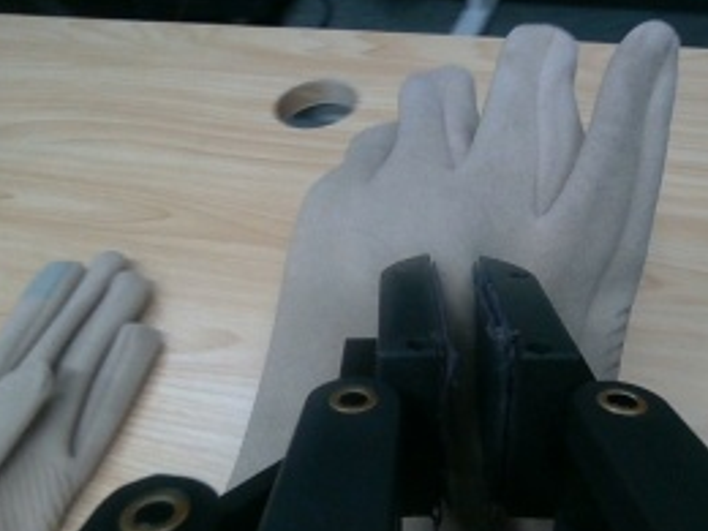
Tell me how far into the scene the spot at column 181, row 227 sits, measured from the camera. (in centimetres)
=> About 29.6 centimetres
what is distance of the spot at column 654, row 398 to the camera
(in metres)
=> About 0.069 metres
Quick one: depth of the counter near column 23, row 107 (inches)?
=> About 15.5 inches
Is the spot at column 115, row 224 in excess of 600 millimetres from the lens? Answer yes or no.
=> No
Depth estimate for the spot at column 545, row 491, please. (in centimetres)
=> About 7.7 centimetres
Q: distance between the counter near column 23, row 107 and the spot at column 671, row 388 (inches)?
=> About 15.9 inches
